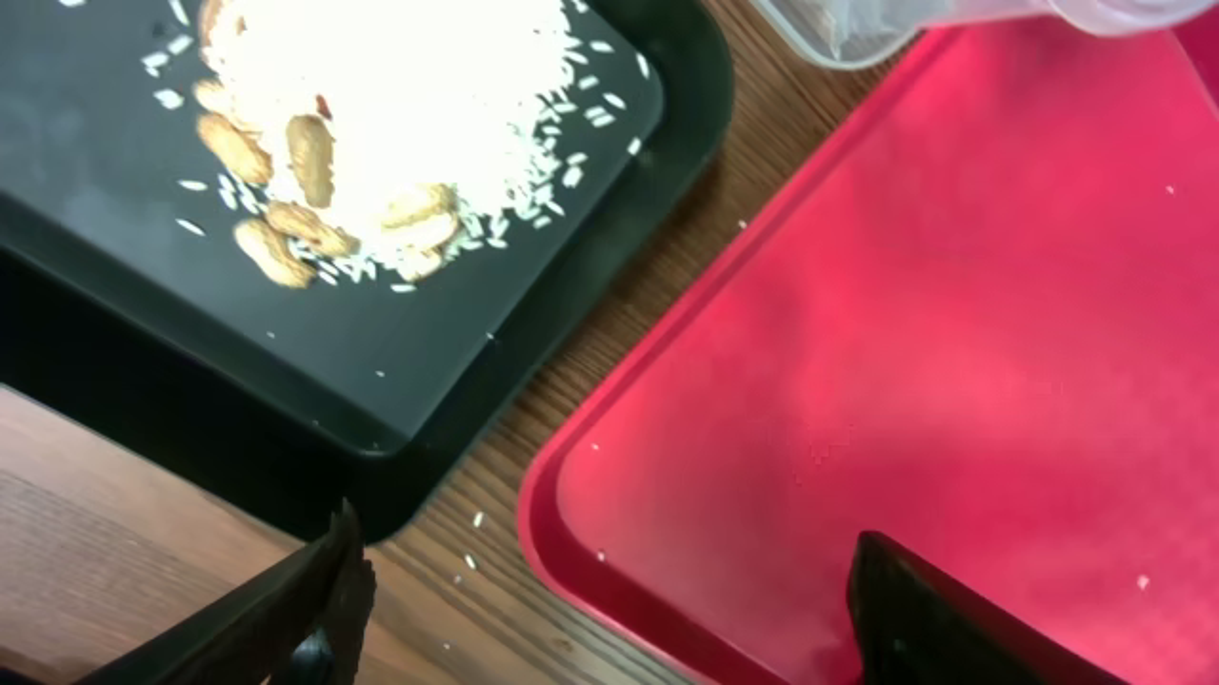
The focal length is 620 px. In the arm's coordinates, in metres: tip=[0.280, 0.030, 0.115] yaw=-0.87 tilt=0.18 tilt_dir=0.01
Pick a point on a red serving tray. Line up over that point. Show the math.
Red serving tray: pixel (924, 373)
Going straight down, the gripper lands at: (566, 326)
Error right in the image ≈ 0.137 m
Error up in the image ≈ -0.021 m
Image right, in the arm's axes = (cos(yaw), sin(yaw)) = (cos(-0.87), sin(-0.87)) = (0.645, -0.764)
Image up, in the arm's axes = (-sin(yaw), cos(yaw)) = (0.764, 0.645)
Move = error right × image right + error up × image up = 0.137 × (0.645, -0.764) + (-0.021) × (0.764, 0.645) = (0.072, -0.118) m
Goal = tip + move = (0.280, 0.030) + (0.072, -0.118) = (0.352, -0.088) m
Distance to move = √(0.072² + (-0.118)²) = 0.138 m
Already lined up (within 0.02 m)? 0.138 ≥ 0.02, so no
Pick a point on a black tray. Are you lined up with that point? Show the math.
Black tray: pixel (134, 362)
Going straight down, the gripper lands at: (566, 326)
Error right in the image ≈ -0.134 m
Error up in the image ≈ -0.004 m
Image right, in the arm's axes = (cos(yaw), sin(yaw)) = (cos(-0.87), sin(-0.87)) = (0.645, -0.764)
Image up, in the arm's axes = (-sin(yaw), cos(yaw)) = (0.764, 0.645)
Move = error right × image right + error up × image up = -0.134 × (0.645, -0.764) + (-0.004) × (0.764, 0.645) = (-0.089, 0.100) m
Goal = tip + move = (0.280, 0.030) + (-0.089, 0.100) = (0.191, 0.130) m
Distance to move = √((-0.089)² + 0.100²) = 0.134 m
Lined up (within 0.02 m)? 0.134 ≥ 0.02, so no
